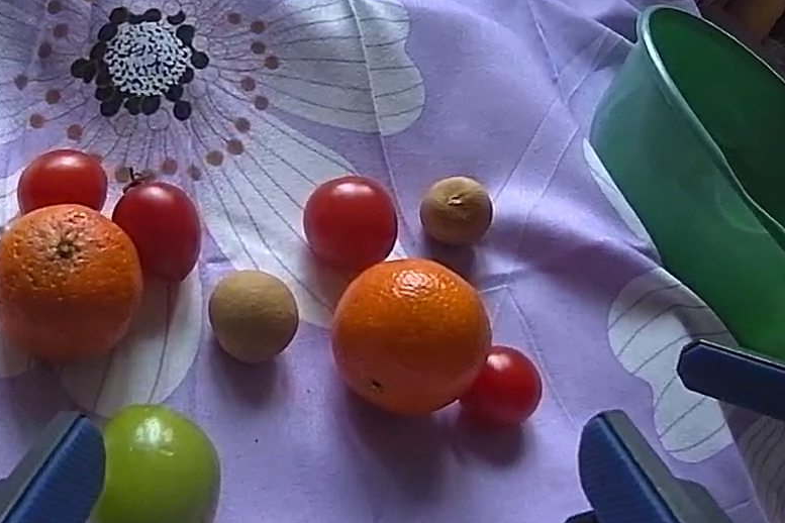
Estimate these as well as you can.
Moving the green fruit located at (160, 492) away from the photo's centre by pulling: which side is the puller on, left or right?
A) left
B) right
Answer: A
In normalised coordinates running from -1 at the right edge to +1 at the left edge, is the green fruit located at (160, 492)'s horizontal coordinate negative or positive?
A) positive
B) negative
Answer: A
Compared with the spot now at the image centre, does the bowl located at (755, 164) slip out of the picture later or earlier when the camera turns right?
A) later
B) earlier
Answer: A
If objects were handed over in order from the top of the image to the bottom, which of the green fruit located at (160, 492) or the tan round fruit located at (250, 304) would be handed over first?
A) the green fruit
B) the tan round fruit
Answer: B
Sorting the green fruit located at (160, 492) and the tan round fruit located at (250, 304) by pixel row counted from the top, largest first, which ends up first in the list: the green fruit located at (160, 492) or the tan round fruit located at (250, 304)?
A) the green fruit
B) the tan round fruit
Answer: A
